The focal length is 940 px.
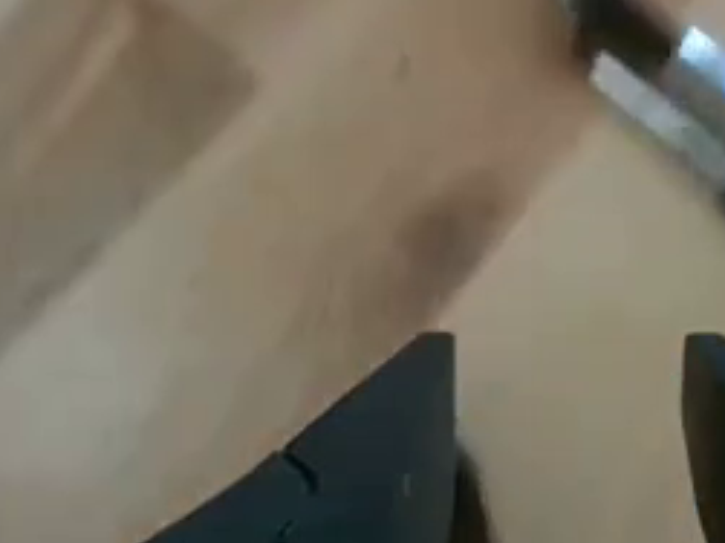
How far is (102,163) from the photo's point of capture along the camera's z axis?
0.147 m

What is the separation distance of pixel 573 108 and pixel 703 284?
0.037 m

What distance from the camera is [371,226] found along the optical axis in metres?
0.147

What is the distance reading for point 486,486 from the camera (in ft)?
0.445

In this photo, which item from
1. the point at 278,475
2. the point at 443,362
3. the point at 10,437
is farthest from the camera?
the point at 10,437

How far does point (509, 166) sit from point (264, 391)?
0.173 ft

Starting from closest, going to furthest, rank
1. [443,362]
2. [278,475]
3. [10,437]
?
[278,475], [443,362], [10,437]

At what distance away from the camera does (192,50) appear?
0.504 feet

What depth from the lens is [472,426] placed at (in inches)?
5.44

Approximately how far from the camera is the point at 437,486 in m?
0.087

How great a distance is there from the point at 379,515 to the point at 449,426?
27 mm

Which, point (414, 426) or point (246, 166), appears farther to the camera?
point (246, 166)

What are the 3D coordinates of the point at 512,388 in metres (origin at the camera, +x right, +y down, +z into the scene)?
(0.023, 0.018, 0.140)

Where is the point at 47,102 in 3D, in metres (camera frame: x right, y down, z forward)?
(-0.047, -0.026, 0.149)

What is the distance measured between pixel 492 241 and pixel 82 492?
0.068m

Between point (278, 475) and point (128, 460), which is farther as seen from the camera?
point (128, 460)

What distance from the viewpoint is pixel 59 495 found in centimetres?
13.2

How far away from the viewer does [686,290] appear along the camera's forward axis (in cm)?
14.7

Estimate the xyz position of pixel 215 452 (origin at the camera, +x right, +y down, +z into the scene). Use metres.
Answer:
(-0.020, 0.025, 0.135)

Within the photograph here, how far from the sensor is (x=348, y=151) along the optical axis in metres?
0.150

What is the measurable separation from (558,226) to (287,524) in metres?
0.094

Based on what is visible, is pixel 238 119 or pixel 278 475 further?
pixel 238 119
